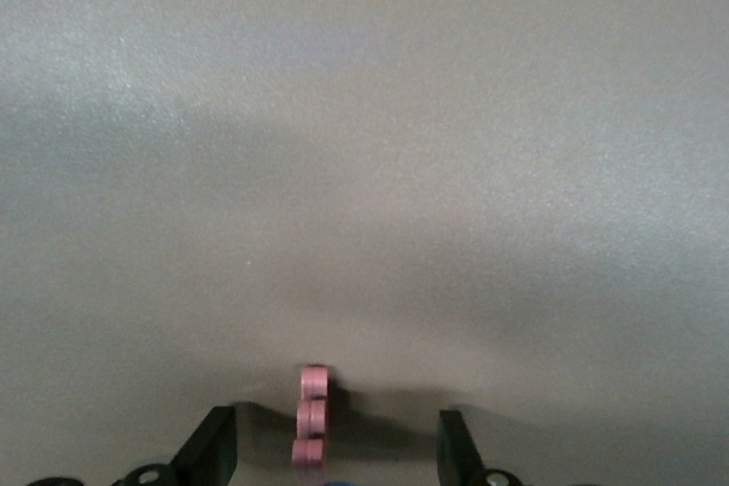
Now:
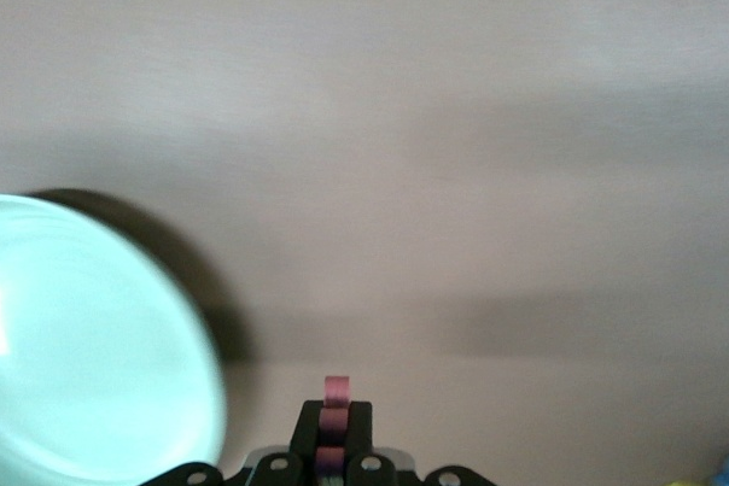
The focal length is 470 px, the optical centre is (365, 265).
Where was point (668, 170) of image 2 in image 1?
[259, 13]
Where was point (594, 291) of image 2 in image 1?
[133, 182]
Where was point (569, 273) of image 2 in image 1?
[97, 140]
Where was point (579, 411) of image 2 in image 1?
[94, 382]
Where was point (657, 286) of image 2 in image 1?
[225, 199]
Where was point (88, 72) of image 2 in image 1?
out of view
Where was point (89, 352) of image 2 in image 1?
out of view
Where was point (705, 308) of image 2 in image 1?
[290, 253]
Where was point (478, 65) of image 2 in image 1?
out of view
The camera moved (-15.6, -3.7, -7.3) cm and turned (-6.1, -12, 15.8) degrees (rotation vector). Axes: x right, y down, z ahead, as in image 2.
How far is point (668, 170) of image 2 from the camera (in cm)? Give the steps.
Match in image 1: (259, 13)
Lens distortion: small
Without the rotation = (259, 13) rotated by (6.1, 12, -15.8) degrees = (282, -16)
Disparity in x = 282 - 668 = -386 px
Pixels from centre = 282 - 365 = -83 px
Depth = (focal length × move right - pixels from centre × move ahead) / disparity = (470 × (-15.6) - (-83) × (-7.3)) / (-386) = (-7332 - 605.9) / (-386) = -7937.9 / (-386) = 20.6 cm
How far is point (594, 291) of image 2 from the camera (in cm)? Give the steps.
Match in image 1: (133, 182)
Lens distortion: small
Without the rotation = (133, 182) rotated by (6.1, 12, -15.8) degrees = (223, 188)
Disparity in x = 223 - 594 = -371 px
Pixels from centre = 223 - 365 = -142 px
Depth = (focal length × move right - pixels from centre × move ahead) / disparity = (470 × (-15.6) - (-142) × (-7.3)) / (-371) = (-7332 - 1036.6) / (-371) = -8368.6 / (-371) = 22.6 cm
